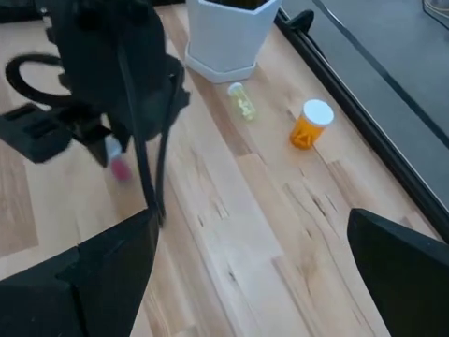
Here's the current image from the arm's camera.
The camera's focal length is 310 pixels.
how far is the orange bottle away from the gripper tips Answer: Approx. 34.3 cm
How much more must the gripper move forward for its fingers to be level with the small yellow-green vial? Answer: Approx. 40.4 cm
